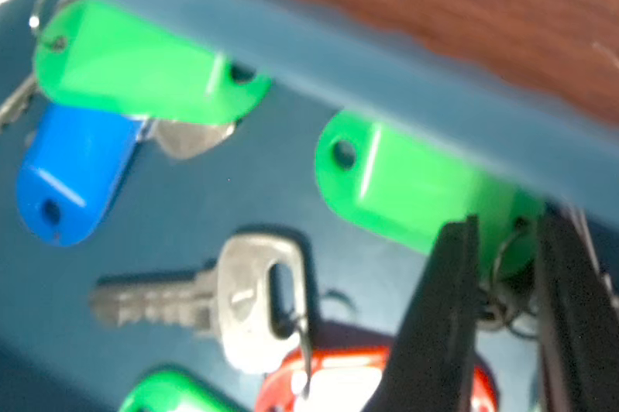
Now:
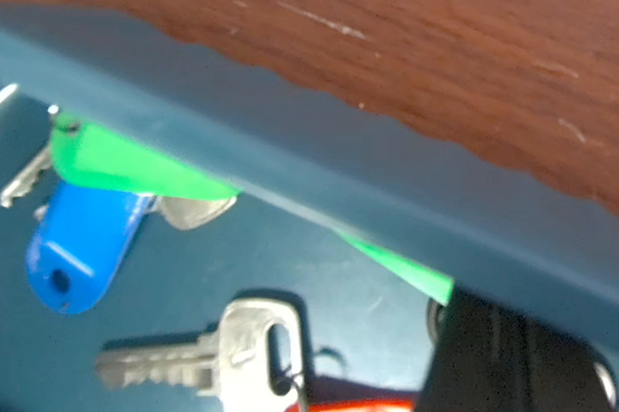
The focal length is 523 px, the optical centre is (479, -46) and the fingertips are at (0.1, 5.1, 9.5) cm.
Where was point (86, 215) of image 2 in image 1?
[76, 140]
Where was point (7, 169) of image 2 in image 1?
out of view
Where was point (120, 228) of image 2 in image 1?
[113, 155]
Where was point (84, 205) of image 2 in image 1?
[74, 129]
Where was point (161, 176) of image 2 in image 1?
[154, 96]
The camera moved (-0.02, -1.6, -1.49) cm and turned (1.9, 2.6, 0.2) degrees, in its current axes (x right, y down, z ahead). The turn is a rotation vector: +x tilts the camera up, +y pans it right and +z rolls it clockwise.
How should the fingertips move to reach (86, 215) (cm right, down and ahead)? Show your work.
In image 1: (76, 140)
Lens distortion: small
Corrected for the turn = (76, 140) rotated by (-1.9, -2.6, -0.2) degrees = (32, 169)
Shift in x = 32 - 86 = -54 px
Pixels from centre = 32 - 479 = -447 px
Depth = (focal length * move right - pixels from centre * move ahead) / shift = (523 * (-0.02) - (-447) * (-1.49)) / (-54) = (-10.46 - 666.03) / (-54) = -676.49 / (-54) = 12.5 cm
Right of the camera ~ -9.5 cm
Down from the camera ~ 5.8 cm
Offset = (right, down, depth) - fingertips = (-9.5, 5.8, 12.5) - (0.1, 5.1, 9.5) = (-9.6, 0.7, 3.0) cm
Would the fingertips close on that exact spot? no
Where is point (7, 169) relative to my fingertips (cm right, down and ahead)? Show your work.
In image 1: out of view, so can't triangulate
Depth ~ 13.4 cm
Right of the camera ~ -12.2 cm
Down from the camera ~ 5.1 cm
Offset = (right, down, depth) - fingertips = (-12.2, 5.1, 13.4) - (0.1, 5.1, 9.5) = (-12.3, 0.0, 3.9) cm
Would the fingertips close on that exact spot? no
